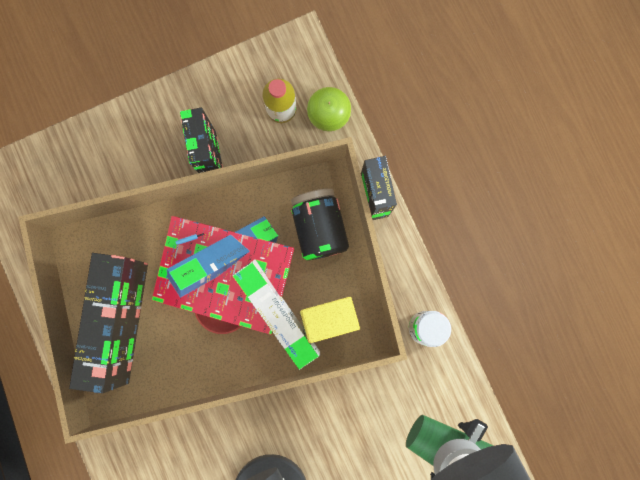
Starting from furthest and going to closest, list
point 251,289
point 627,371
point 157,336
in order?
point 627,371 → point 157,336 → point 251,289

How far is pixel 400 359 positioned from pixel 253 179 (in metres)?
0.44

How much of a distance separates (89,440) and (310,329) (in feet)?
1.56

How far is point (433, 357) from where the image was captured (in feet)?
4.62

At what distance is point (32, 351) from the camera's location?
2.29 metres

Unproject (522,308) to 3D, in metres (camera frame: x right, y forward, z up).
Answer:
(0.619, 2.298, -0.209)

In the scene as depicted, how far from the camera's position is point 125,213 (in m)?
1.43

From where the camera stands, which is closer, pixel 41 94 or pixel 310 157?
pixel 310 157

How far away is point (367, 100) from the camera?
7.744 feet

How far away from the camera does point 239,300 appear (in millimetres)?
1366

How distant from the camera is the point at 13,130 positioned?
2.35 metres

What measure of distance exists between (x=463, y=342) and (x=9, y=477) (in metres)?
1.54

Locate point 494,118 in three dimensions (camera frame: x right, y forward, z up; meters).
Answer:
(0.546, 2.354, 0.380)

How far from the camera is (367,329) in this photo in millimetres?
1412

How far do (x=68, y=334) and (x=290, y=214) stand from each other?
1.538 ft

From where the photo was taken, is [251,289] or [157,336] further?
[157,336]

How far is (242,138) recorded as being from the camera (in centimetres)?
145.0

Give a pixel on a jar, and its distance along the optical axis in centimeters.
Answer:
(429, 328), 129.7 centimeters
